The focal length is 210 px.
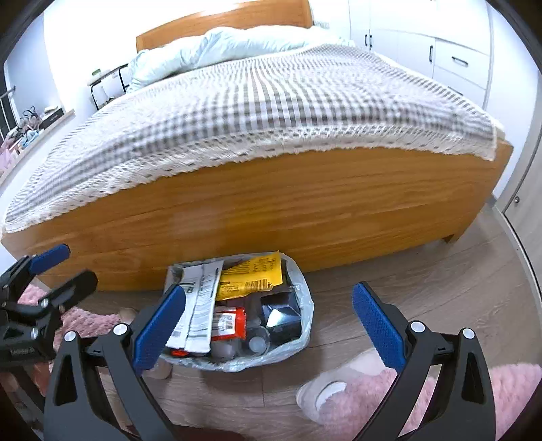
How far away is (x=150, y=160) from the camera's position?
225 mm

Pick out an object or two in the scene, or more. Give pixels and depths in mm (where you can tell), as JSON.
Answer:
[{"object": "pink rug", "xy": [513, 390]}, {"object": "white printed leaflet", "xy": [200, 299], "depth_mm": 325}, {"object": "bed", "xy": [271, 210], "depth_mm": 312}, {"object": "yellow packet", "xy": [254, 275], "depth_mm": 340}, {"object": "red wrapper", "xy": [230, 322], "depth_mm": 307}, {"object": "clear plastic trash bag", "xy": [305, 305]}]

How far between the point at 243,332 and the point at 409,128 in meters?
0.387

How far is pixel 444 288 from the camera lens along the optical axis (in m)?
0.453

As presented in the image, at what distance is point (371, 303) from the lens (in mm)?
90

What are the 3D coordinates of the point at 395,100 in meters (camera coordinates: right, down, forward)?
(0.173, -0.169, 0.210)

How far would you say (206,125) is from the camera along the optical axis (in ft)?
0.704

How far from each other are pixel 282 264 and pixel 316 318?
0.209 metres

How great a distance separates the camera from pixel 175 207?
0.281m

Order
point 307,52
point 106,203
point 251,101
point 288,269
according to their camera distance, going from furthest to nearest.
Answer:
point 307,52
point 288,269
point 106,203
point 251,101

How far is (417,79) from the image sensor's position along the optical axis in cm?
31.3

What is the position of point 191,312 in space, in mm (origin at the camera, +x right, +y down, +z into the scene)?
(-132, 147, 311)

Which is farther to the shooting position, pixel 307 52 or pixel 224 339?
pixel 307 52

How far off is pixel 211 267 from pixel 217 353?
157 mm

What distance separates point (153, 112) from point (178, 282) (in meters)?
0.324

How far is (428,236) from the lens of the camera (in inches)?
17.95

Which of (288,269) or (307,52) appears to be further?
(307,52)

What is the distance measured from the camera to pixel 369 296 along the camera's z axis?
0.309ft
